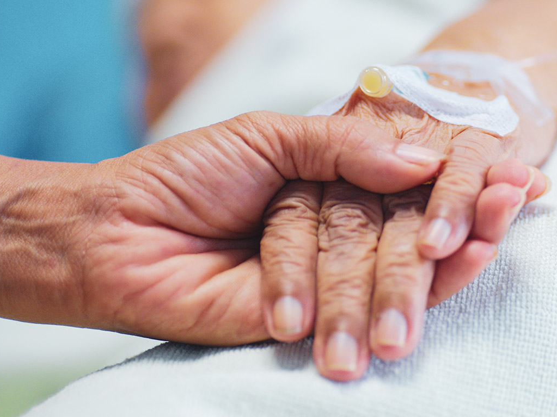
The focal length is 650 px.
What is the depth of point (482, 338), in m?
0.197
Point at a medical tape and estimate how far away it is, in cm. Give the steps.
Location: (438, 102)
Endpoints: (314, 107), (518, 117)
Apparent size = √((518 − 314)² + (117 − 107)²) = 204 px
Real size ≈ 7.5 cm
Depth = focal length × real size / apparent size = 650 × 7.5 / 204 = 23.9 cm
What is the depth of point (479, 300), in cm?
20.7
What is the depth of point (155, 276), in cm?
20.2
